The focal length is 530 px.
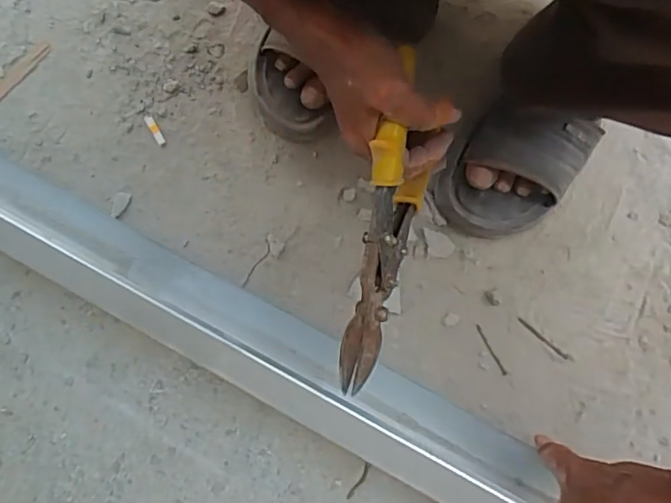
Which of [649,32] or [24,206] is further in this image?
[24,206]

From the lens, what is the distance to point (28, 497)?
0.44 metres

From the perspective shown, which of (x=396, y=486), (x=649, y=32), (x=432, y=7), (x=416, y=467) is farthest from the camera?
(x=432, y=7)

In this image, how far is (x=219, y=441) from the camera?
1.556 ft

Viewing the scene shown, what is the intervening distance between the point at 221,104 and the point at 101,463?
359mm

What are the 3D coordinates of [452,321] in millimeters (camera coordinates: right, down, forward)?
(105, 62, 530)

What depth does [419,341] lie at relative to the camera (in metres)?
0.52

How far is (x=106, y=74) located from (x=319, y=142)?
243 millimetres

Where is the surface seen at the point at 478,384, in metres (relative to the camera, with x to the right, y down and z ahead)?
(0.124, 0.117, 0.524)

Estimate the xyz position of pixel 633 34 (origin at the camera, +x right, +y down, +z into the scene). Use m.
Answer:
(0.139, -0.105, 0.268)

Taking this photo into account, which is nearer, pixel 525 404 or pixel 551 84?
pixel 551 84

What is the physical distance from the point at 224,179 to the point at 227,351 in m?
0.19

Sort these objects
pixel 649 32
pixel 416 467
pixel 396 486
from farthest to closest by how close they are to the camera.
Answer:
pixel 396 486 > pixel 416 467 > pixel 649 32

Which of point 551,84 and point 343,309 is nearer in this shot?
point 551,84

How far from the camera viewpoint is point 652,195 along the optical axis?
1.932 ft

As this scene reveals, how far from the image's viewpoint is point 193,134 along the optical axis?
52.5 cm

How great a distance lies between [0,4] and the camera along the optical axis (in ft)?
1.72

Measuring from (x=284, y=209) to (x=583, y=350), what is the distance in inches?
12.06

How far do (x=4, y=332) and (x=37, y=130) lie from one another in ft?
0.68

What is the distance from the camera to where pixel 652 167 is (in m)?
0.60

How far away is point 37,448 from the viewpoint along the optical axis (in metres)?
0.45

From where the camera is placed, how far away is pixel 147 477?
0.46 m

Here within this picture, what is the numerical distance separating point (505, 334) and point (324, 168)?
0.23 metres
